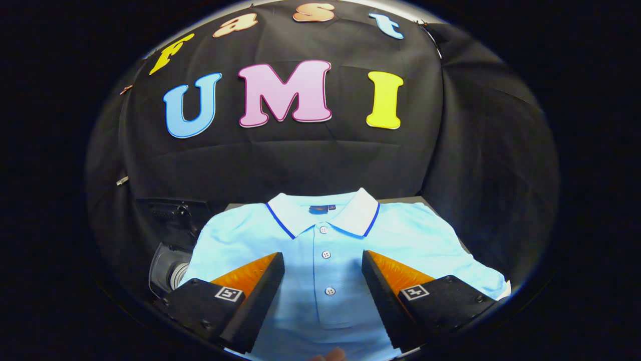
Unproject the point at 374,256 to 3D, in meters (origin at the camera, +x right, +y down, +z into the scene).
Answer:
(0.046, 0.074, 0.136)

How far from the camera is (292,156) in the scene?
0.628 m

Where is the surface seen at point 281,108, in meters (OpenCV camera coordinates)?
(-0.161, -0.337, 0.531)

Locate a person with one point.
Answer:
[331, 355]

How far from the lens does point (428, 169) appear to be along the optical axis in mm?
712

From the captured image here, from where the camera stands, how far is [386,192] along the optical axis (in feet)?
2.495

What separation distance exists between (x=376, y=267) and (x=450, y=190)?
2.451 ft

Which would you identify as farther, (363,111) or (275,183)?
(275,183)

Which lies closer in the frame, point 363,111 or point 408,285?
point 408,285

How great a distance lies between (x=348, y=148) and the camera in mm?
636

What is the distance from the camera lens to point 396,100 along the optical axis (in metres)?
0.538

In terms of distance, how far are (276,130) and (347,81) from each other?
0.353 metres

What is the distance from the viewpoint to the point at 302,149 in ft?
2.034

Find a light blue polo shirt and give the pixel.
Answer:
(325,240)

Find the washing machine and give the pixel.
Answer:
(168, 271)

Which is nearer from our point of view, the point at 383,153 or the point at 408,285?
the point at 408,285

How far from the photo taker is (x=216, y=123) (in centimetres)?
51.2

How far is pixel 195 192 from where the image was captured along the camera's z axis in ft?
2.067

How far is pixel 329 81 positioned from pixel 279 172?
460 mm

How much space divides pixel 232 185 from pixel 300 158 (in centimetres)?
34.1
